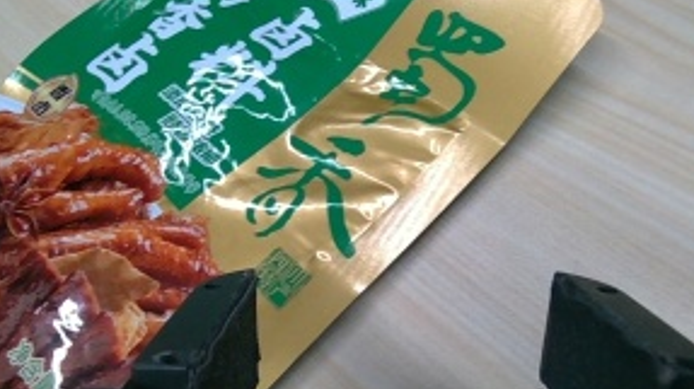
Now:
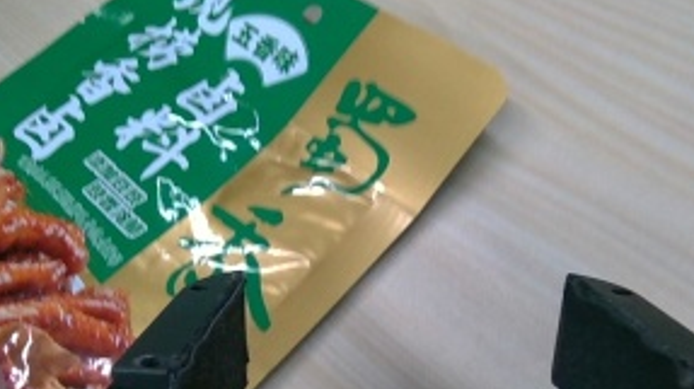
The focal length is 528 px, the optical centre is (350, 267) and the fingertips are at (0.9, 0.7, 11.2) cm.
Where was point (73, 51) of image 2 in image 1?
out of view
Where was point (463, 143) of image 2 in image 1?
[553, 71]
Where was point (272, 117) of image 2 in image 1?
[350, 50]
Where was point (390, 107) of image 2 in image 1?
[476, 36]
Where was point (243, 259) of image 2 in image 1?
[324, 188]
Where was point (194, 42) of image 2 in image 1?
out of view
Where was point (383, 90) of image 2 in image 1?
[468, 19]
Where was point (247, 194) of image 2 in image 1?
[327, 125]
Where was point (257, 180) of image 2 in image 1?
[336, 111]
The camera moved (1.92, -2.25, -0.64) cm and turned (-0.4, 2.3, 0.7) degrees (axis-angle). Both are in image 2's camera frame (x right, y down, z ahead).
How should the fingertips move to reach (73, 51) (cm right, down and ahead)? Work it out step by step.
Match in image 1: out of view, so can't triangulate
Depth by eye ≈ 20.5 cm
Right of the camera = (x - centre x) × depth / focal length = (73 - 350) × 20.5 / 528 = -10.8 cm
Down from the camera = (y - centre y) × depth / focal length = (51 - 267) × 20.5 / 528 = -8.4 cm
Offset = (right, down, depth) - fingertips = (-10.8, -8.4, 20.5) - (0.9, 0.7, 11.2) = (-11.7, -9.1, 9.3) cm
Between the fingers? no
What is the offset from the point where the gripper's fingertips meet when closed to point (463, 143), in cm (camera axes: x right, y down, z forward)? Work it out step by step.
Match in image 1: (553, 71)
Lens distortion: small
Corrected for the turn = (553, 71) rotated by (0.4, -2.3, -0.7) degrees = (527, 67)
Parallax in y = 67 - 143 = -76 px
Pixels from centre = 67 - 267 = -200 px
Depth = (focal length × move down - pixels from centre × move ahead) / parallax = (528 × (-2.25) - (-200) × (-0.64)) / (-76) = (-1188 - 128) / (-76) = -1316 / (-76) = 17.3 cm
Right of the camera = (x - centre x) × depth / focal length = (463 - 350) × 17.3 / 528 = 3.7 cm
Down from the camera = (y - centre y) × depth / focal length = (143 - 267) × 17.3 / 528 = -4.1 cm
Offset = (right, down, depth) - fingertips = (3.7, -4.1, 17.3) - (0.9, 0.7, 11.2) = (2.8, -4.8, 6.1) cm
Between the fingers? no
